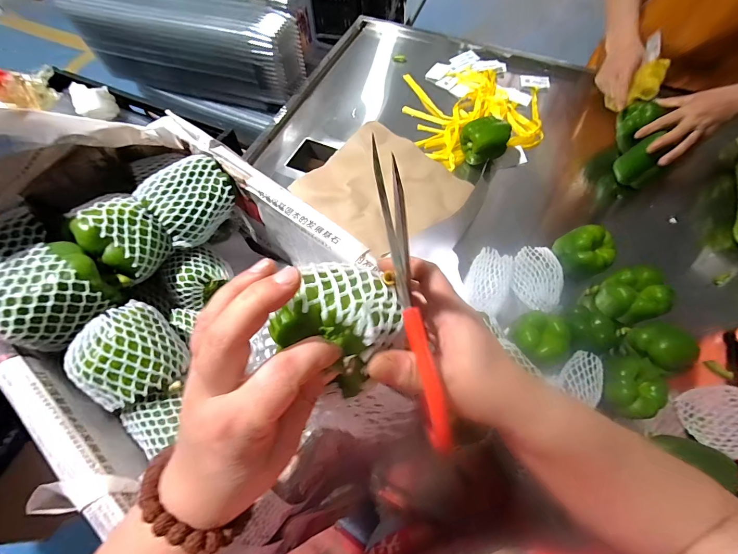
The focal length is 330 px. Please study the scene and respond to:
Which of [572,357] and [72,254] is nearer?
[72,254]

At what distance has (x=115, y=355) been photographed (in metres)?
0.351

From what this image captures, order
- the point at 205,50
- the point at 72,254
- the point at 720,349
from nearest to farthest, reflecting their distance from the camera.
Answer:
1. the point at 72,254
2. the point at 720,349
3. the point at 205,50

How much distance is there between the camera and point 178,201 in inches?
17.12

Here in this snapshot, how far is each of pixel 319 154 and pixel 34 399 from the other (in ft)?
2.435

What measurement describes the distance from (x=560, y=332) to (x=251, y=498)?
1.619 ft

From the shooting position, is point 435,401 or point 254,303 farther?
point 435,401

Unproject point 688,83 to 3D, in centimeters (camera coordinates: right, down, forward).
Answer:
(75.5, -45.7, 78.0)

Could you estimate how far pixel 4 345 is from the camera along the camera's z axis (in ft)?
1.128

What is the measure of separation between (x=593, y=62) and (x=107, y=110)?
4.261ft

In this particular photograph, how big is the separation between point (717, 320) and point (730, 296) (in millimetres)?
67

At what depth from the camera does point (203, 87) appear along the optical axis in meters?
0.952

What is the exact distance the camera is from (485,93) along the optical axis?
86.3cm

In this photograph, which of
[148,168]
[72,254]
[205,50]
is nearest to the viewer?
[72,254]

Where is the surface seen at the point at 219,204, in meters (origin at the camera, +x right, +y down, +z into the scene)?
(-0.209, -0.101, 0.460)

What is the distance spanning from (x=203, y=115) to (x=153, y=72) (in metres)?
0.162

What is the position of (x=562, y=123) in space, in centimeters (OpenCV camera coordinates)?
(58.5, -46.4, 99.7)

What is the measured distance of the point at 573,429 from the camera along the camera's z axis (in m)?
0.225

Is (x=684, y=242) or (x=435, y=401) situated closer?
(x=435, y=401)

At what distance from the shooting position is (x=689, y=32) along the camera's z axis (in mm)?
725

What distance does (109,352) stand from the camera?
34.9cm

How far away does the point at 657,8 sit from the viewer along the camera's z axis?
0.760 metres

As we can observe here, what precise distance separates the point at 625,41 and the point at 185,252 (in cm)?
97.5
